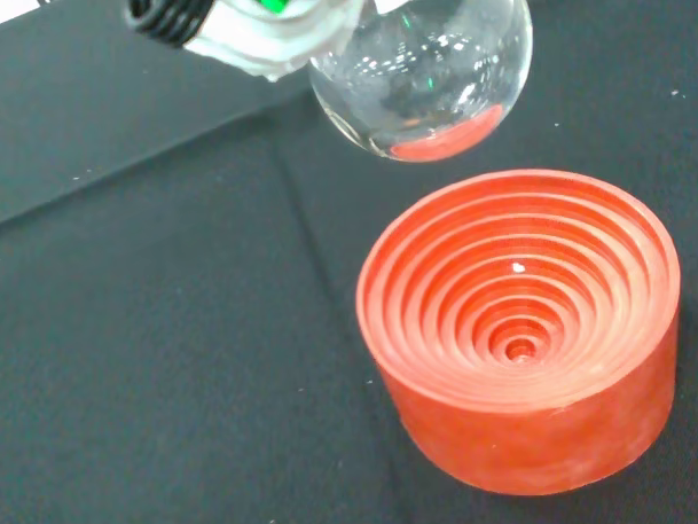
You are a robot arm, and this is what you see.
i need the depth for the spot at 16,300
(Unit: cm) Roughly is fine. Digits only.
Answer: 36
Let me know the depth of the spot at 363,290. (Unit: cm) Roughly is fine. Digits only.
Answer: 24
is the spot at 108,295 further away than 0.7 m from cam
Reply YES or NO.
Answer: NO.
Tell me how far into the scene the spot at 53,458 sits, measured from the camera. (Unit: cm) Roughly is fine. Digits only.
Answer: 28
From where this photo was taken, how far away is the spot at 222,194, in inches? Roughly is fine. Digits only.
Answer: 15
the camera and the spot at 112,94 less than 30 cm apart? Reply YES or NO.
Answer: NO.
